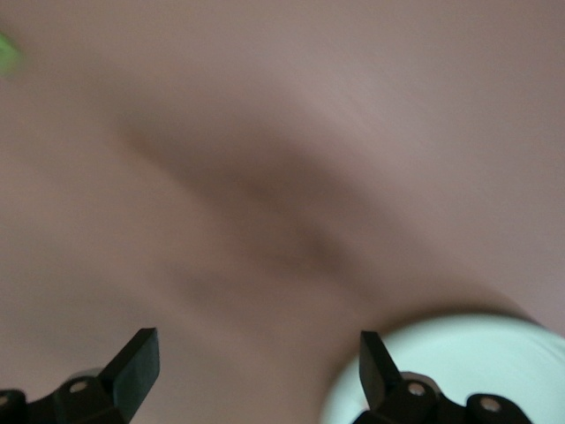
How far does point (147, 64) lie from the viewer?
0.724 feet

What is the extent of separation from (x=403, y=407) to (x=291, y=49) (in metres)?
0.197

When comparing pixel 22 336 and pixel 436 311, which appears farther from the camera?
pixel 22 336

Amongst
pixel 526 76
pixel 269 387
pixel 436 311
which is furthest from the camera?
pixel 269 387

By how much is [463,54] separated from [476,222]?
0.106 m

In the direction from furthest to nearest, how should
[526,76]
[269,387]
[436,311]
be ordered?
1. [269,387]
2. [436,311]
3. [526,76]

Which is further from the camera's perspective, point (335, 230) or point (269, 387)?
point (269, 387)

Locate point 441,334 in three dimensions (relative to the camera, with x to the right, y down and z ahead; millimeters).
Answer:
(108, 83, 234)

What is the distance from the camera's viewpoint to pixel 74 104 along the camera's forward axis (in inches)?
9.10

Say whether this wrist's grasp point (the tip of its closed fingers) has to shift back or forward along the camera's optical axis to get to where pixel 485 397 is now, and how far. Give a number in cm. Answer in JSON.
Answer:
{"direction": "back", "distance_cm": 6.5}

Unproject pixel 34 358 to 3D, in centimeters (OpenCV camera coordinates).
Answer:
(-21.0, 12.2, 28.4)

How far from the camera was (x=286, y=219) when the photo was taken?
23.7cm

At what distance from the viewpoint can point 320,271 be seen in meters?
0.244

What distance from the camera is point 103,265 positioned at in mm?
258

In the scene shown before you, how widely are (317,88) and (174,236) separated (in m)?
0.142

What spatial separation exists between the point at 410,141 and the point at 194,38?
0.152m

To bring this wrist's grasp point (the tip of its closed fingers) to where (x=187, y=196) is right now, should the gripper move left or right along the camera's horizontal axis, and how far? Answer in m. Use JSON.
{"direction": "left", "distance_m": 0.057}

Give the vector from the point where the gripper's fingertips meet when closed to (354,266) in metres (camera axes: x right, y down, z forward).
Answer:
(0.060, -0.023, 0.077)

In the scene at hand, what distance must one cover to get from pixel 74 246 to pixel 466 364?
0.992 ft

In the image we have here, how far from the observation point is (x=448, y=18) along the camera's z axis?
7.85 inches

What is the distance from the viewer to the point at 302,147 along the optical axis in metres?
0.224

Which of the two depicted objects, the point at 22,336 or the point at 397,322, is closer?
the point at 397,322

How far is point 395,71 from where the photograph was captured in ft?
0.684

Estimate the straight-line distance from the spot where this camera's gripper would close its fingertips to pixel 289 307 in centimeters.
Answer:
9.1

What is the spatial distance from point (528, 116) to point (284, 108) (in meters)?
0.150

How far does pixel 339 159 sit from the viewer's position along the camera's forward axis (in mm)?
224

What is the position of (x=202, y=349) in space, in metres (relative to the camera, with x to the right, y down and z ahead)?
(-0.065, 0.107, 0.268)
